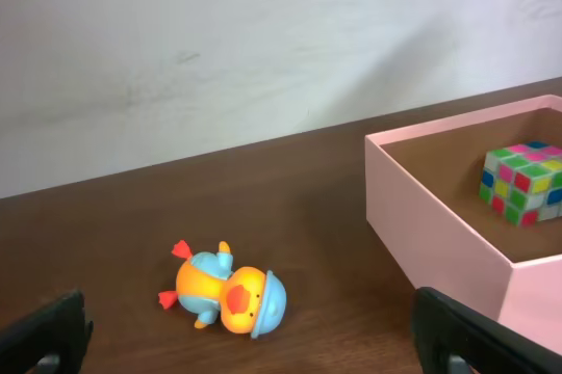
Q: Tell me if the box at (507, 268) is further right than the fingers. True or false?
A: true
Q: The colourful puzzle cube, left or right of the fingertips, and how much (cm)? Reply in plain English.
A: Laterally, the colourful puzzle cube lies away from the gripper tips by 24.8 centimeters right.
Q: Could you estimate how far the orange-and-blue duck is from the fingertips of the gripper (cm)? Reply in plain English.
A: The orange-and-blue duck lies roughly 18.1 centimeters from the fingertips.
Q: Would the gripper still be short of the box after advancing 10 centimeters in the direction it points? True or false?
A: false
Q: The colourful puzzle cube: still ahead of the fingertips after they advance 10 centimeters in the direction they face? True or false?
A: true
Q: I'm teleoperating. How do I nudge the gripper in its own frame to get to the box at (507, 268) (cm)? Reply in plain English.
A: Measured from the fingertips in the gripper's own frame, the box at (507, 268) lies 13.6 centimeters right, 4.5 centimeters down and 7.1 centimeters forward.
